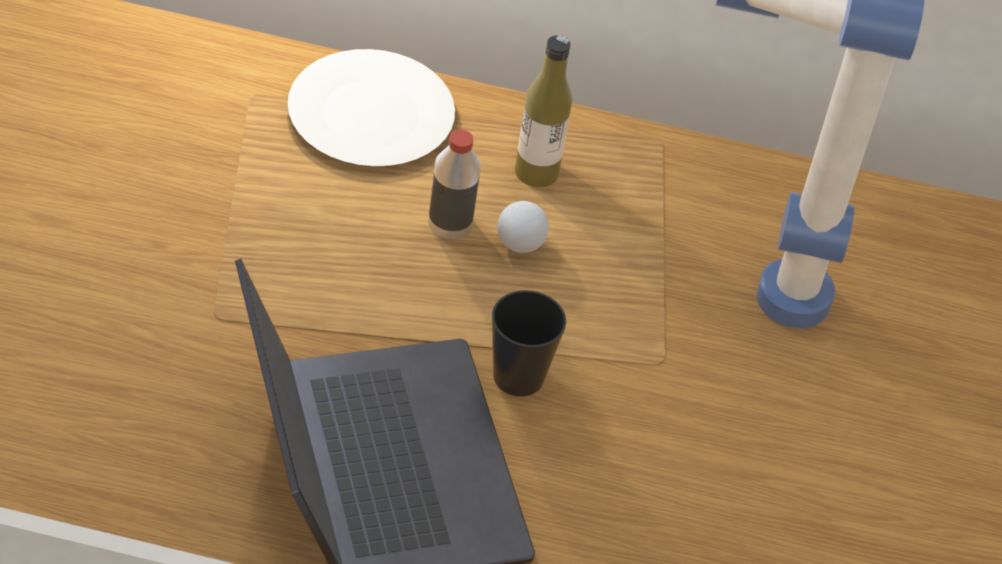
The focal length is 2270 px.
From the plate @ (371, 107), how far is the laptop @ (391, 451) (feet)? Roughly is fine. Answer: 2
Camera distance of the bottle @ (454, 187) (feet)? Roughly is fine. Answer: 9
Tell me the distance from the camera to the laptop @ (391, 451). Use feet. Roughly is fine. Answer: 9
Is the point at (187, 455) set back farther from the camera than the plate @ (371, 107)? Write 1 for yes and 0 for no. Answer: 0
